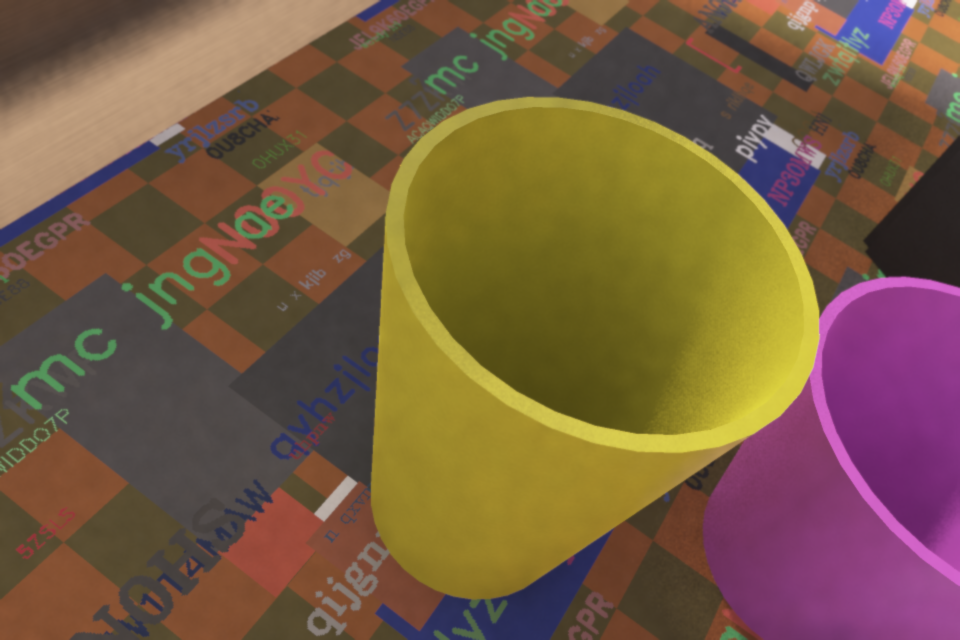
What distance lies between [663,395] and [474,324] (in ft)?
0.170

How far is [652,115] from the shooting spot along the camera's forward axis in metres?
0.360

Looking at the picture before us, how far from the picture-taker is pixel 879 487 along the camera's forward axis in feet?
0.823

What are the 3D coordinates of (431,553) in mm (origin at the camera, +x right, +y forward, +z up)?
(-11, 194, -54)

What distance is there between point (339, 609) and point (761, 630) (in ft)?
0.375

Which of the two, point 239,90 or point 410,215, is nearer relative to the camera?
point 410,215

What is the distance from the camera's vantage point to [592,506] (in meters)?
0.149

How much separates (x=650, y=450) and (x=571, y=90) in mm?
260

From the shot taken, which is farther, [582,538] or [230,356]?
[230,356]

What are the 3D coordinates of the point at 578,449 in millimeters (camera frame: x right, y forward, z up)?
(15, 127, -20)

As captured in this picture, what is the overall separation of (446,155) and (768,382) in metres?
0.073

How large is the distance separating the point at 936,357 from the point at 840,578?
0.075 meters

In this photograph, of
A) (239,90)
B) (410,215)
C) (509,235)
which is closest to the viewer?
(410,215)

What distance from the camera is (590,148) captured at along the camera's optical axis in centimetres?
17.7

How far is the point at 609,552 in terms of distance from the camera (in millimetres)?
234

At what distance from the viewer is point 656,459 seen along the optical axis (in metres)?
0.128

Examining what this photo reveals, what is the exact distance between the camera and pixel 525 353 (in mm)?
225

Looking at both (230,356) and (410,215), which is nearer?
(410,215)

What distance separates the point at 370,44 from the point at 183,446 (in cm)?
19.3

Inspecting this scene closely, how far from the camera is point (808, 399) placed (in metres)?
0.181

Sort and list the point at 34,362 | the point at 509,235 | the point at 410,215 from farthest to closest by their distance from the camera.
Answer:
the point at 34,362, the point at 509,235, the point at 410,215

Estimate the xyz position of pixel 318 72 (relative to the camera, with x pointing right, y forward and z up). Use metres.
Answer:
(-0.063, 0.323, 0.096)

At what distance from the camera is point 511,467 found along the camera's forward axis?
140mm
